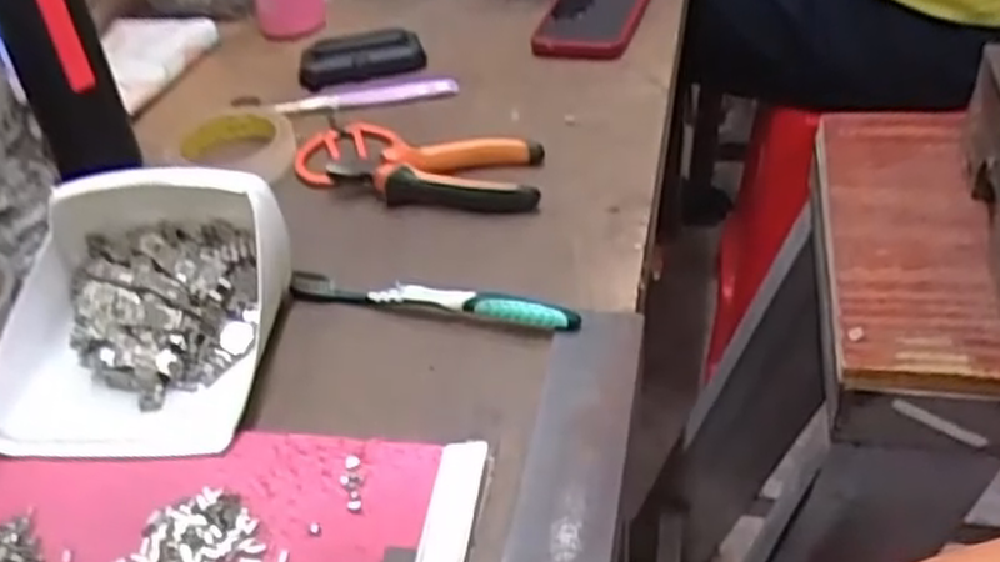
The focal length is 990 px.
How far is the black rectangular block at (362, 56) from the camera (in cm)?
84.8
